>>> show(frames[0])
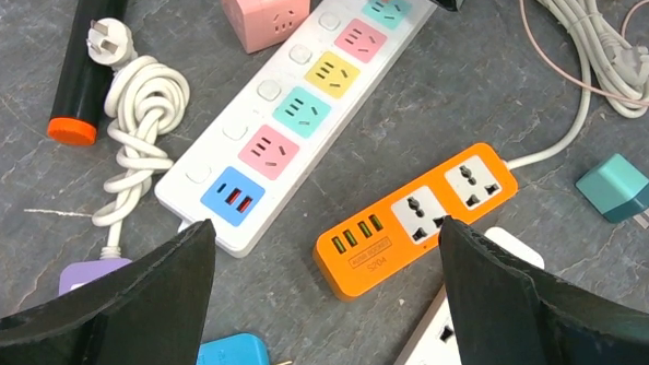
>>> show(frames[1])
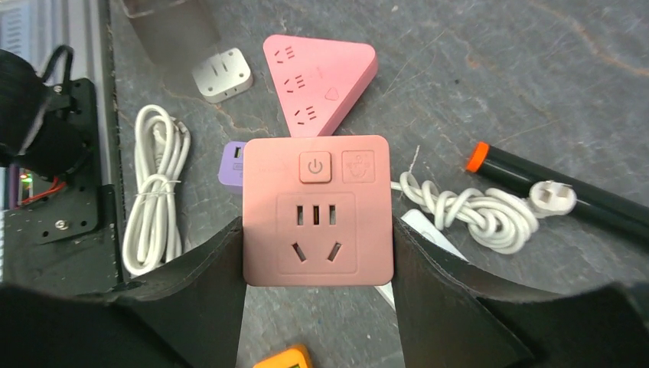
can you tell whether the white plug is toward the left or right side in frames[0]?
left
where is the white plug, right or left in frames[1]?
right
